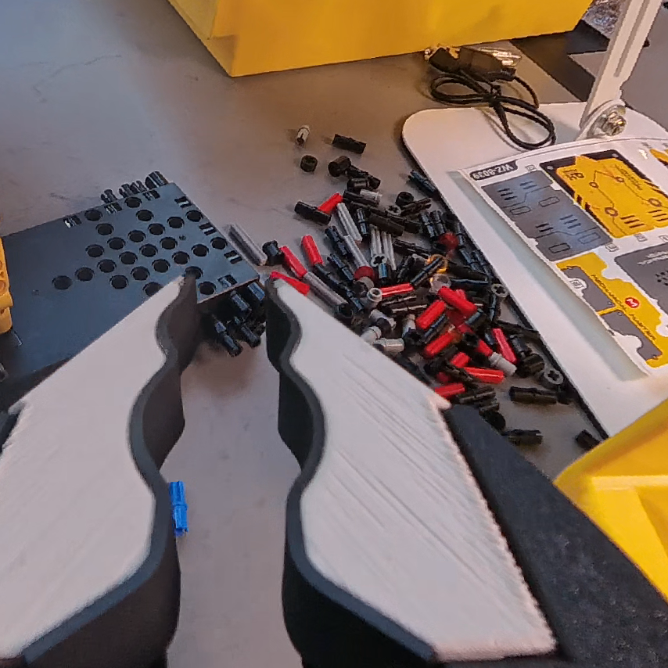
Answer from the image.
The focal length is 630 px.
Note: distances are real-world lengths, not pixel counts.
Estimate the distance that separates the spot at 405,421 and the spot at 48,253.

roughly 15.2 centimeters

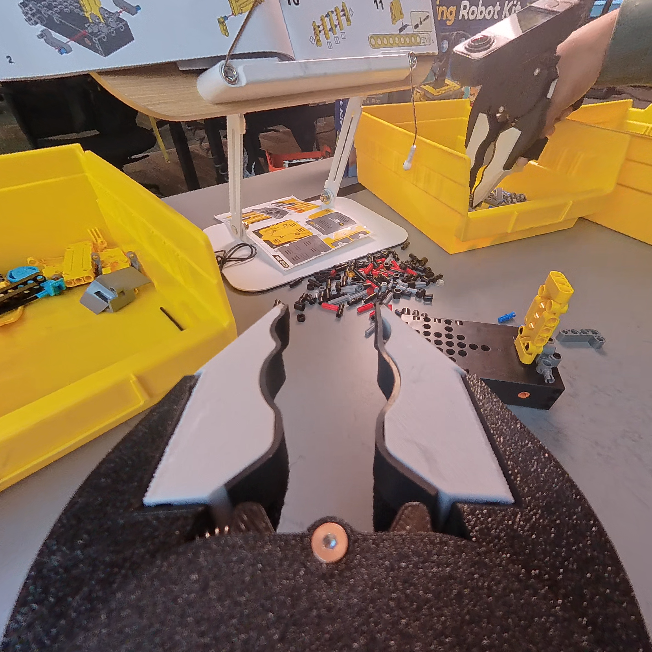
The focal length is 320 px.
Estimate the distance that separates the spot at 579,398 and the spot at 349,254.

roughly 25.1 centimeters

